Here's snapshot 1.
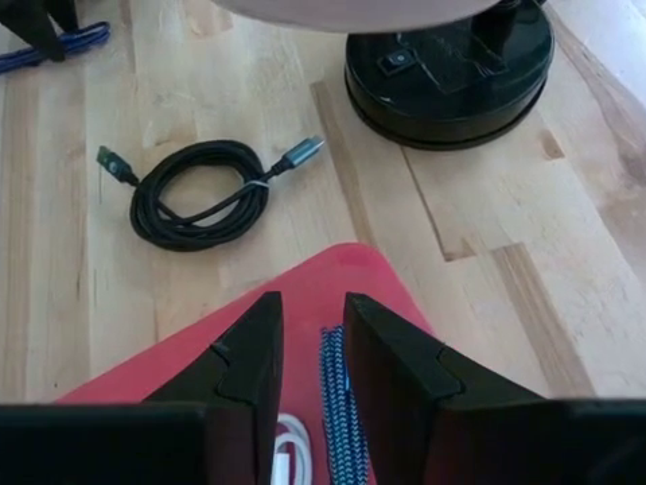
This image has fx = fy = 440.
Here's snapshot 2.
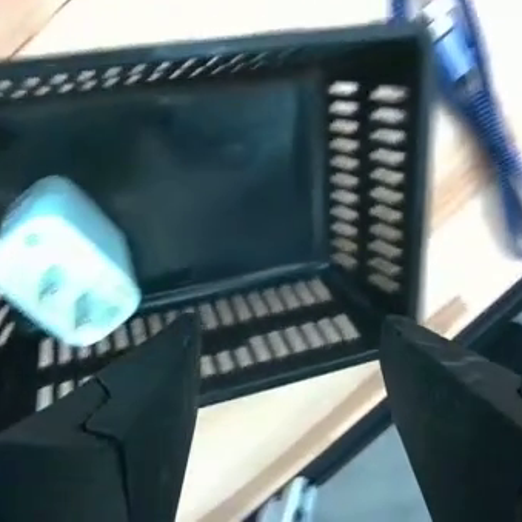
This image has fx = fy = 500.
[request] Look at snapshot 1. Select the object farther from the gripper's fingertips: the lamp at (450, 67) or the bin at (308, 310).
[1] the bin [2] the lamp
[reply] 2
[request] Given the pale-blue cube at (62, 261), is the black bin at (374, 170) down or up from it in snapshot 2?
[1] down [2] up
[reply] 2
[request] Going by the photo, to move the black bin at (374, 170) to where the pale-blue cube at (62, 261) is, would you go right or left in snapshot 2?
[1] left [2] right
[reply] 1
